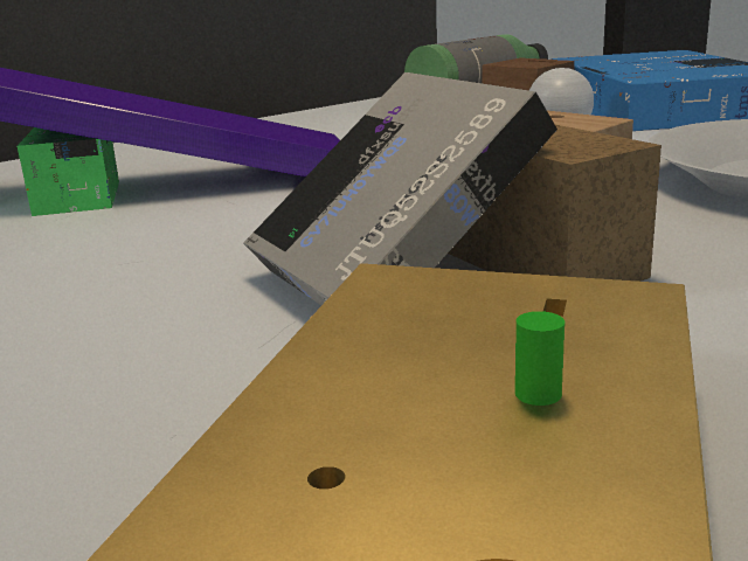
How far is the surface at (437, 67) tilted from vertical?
0 deg.
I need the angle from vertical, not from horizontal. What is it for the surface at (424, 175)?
54 deg.
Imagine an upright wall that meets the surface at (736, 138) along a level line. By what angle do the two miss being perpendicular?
30 deg.
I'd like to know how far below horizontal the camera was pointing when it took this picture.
21 deg.
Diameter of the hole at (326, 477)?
0.8 cm.
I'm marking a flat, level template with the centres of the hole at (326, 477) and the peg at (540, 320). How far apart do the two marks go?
5.8 cm.
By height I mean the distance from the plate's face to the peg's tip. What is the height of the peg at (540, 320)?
1.9 cm.
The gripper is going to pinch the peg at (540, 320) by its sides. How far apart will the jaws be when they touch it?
1.1 cm.
